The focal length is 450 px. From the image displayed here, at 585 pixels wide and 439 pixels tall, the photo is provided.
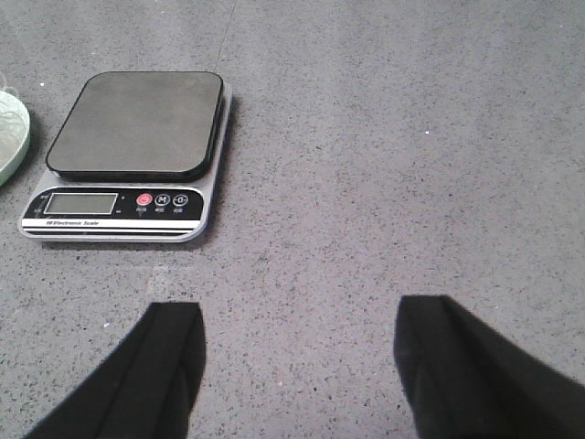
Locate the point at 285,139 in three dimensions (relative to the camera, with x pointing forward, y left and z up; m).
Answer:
(0.439, 0.004, 0.068)

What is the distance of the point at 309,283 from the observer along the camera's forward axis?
1.099 feet

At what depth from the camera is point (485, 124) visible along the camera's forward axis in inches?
17.52

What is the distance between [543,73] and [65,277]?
51.5cm

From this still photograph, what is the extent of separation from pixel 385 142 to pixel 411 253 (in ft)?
0.424

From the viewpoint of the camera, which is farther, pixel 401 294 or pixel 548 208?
pixel 548 208

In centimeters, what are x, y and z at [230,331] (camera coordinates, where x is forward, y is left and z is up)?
(31.2, 4.1, -8.5)

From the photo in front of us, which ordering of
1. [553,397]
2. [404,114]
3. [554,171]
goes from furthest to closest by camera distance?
[404,114] > [554,171] > [553,397]

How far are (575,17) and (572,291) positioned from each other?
422 millimetres

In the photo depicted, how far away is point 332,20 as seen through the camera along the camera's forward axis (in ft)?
1.932

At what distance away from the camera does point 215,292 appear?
0.333 m

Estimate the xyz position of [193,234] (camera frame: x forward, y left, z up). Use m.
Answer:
(0.341, 0.073, -0.019)

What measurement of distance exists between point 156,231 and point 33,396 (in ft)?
0.431

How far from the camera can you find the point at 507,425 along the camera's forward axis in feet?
0.237

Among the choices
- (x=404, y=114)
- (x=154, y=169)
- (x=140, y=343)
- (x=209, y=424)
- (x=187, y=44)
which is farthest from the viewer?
(x=187, y=44)

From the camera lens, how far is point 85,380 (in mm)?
79

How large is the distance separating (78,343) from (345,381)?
0.598 feet

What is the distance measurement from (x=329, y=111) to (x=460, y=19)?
0.252 m

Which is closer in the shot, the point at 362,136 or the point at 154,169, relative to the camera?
the point at 154,169

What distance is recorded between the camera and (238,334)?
0.311 meters

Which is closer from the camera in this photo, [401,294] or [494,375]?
[494,375]

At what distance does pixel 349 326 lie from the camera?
0.312 metres

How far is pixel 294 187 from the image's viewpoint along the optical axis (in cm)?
39.8
